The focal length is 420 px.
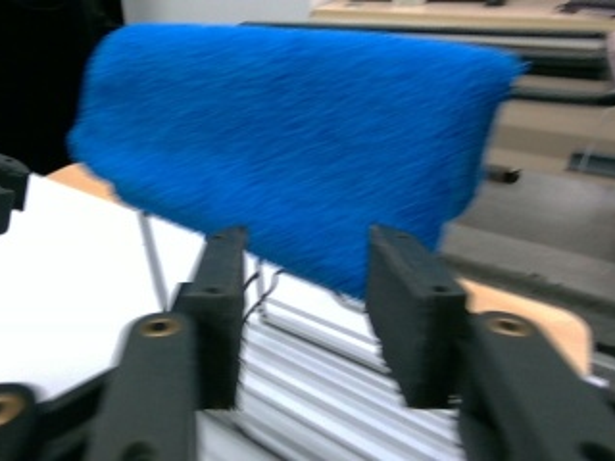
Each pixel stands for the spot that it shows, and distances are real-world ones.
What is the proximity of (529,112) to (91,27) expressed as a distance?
55.23 inches

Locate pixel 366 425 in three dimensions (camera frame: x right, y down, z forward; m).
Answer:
(0.043, 0.147, 0.319)

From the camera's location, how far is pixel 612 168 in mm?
1213

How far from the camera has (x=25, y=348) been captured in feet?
1.20

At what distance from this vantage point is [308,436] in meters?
0.31

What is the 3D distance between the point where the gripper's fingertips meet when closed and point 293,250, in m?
0.03

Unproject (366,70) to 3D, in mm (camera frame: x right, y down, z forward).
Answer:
(18, -50, 132)

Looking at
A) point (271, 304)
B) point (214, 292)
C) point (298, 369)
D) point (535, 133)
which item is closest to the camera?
point (214, 292)

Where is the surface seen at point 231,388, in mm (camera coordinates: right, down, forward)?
(-14, 29, 74)

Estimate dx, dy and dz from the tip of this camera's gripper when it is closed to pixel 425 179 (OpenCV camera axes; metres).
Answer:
(0.036, -0.021, 0.014)

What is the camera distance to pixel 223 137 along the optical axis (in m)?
0.15

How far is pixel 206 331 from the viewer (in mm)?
71

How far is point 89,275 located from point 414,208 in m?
0.43

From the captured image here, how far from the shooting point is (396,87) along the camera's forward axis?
5.04 inches

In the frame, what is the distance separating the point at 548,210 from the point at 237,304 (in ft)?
6.33

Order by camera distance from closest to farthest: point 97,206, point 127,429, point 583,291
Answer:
1. point 127,429
2. point 97,206
3. point 583,291

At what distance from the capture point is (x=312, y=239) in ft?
0.46

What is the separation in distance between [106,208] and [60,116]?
125.8cm

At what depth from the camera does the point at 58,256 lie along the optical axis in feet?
1.58

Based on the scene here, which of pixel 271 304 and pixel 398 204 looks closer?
pixel 398 204

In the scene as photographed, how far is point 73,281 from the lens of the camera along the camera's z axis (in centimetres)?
44.4

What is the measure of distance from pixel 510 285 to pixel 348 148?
4.598 ft

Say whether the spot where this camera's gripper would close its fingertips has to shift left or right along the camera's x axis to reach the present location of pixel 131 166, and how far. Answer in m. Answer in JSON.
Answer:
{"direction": "left", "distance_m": 0.075}

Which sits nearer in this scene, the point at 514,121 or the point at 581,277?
the point at 514,121

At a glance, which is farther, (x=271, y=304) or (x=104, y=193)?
(x=104, y=193)

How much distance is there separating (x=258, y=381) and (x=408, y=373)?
0.973 feet

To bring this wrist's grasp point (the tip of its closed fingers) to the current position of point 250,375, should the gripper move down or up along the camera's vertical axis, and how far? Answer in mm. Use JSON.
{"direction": "down", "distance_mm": 117}
